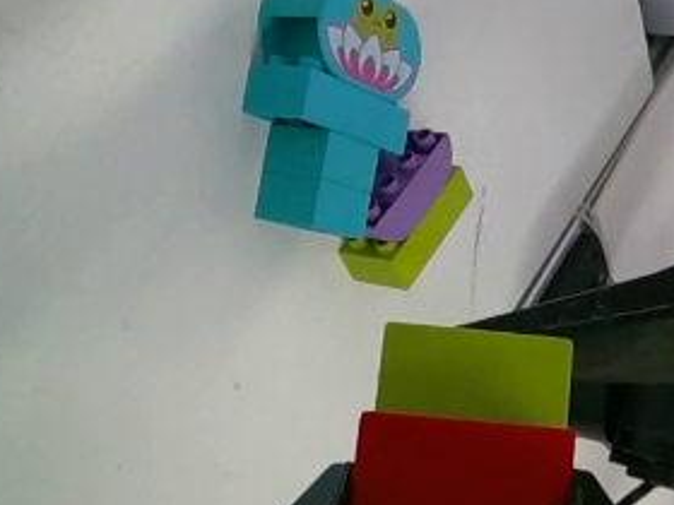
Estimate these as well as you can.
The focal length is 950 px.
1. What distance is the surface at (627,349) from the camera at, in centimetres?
16
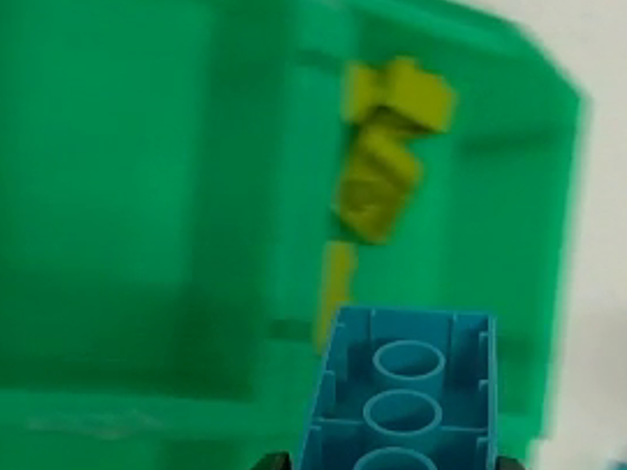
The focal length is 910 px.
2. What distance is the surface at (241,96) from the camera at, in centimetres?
34
